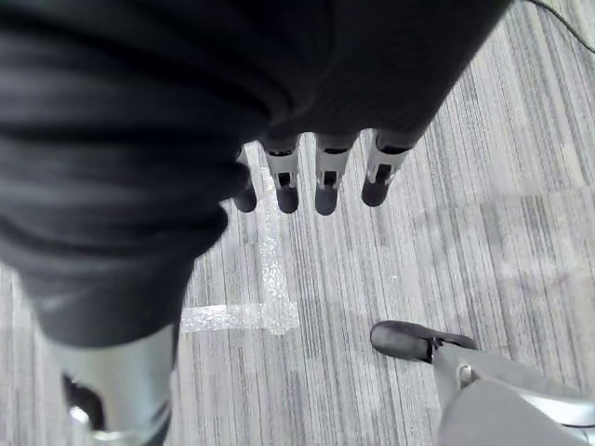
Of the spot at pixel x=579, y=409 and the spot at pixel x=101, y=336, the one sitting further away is the spot at pixel x=579, y=409.
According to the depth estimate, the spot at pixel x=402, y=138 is 9.2 centimetres from the camera.
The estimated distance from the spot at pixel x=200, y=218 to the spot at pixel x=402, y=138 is 6.9 centimetres.
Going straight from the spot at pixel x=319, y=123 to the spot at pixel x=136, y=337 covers 7.0 centimetres.
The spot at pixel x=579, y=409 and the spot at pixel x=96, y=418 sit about 27.8 centimetres from each other.
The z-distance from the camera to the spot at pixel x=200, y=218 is 5.9 centimetres.
